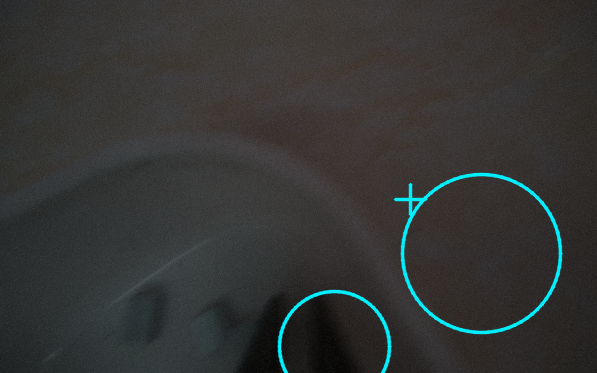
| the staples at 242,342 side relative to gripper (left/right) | left |
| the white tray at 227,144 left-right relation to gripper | left |
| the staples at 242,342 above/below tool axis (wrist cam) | down 1.6cm |
